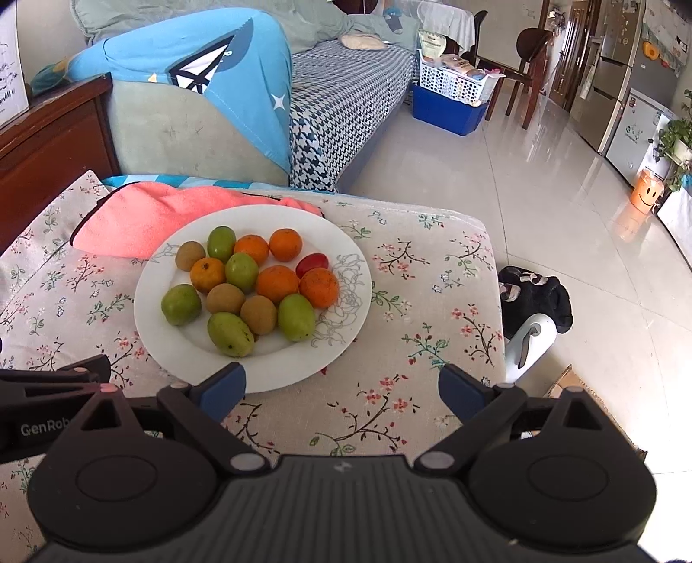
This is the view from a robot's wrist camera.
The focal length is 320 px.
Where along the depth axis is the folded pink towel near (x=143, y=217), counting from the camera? Somewhere near 301 millimeters.
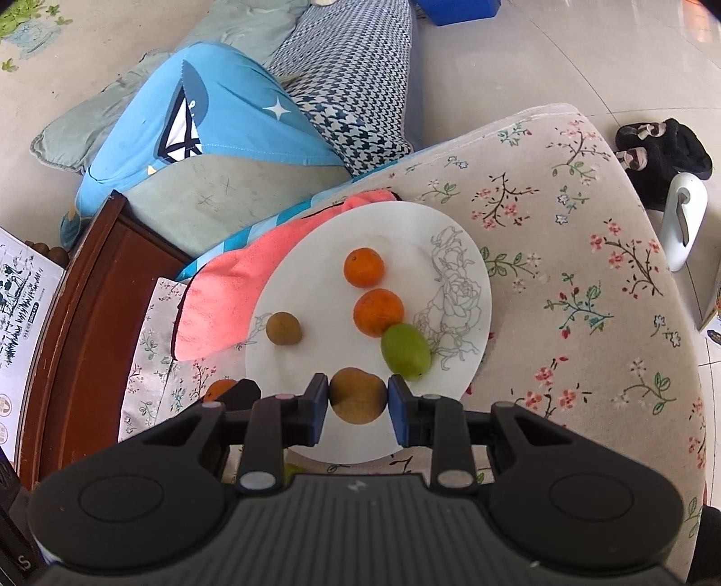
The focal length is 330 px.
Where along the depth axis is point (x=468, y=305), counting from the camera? Somewhere near 199 millimeters.
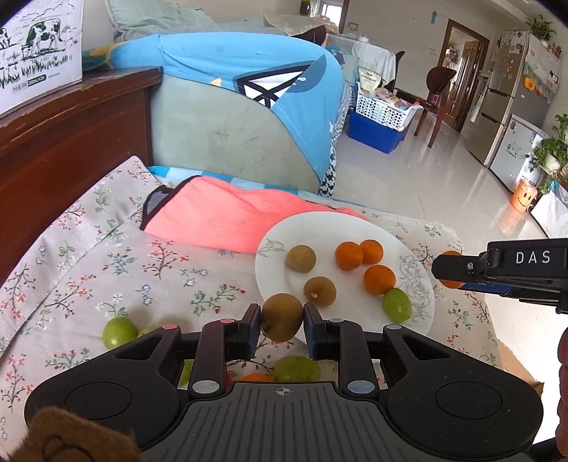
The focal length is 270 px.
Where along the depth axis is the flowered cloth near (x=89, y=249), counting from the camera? Somewhere near 261 millimeters.
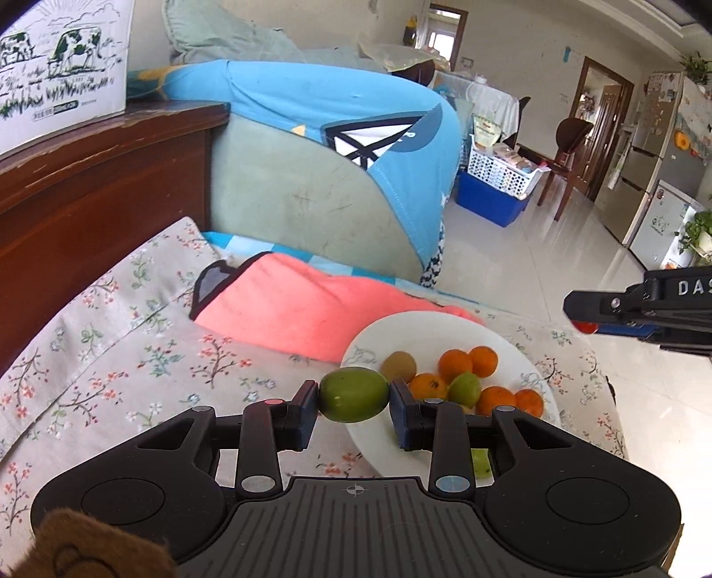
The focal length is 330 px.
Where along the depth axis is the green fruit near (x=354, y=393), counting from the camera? Somewhere near 133 millimeters.
